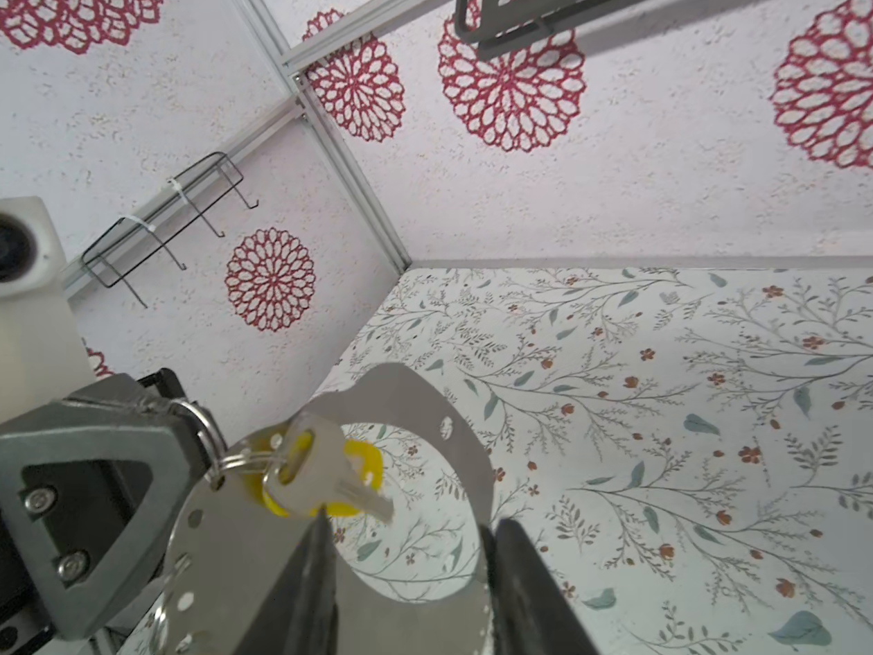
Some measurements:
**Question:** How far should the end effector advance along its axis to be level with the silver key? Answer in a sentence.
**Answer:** In the gripper's forward direction, the gap from the tips to the silver key measures 0.032 m.

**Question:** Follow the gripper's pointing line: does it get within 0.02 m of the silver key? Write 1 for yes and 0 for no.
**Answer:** 0

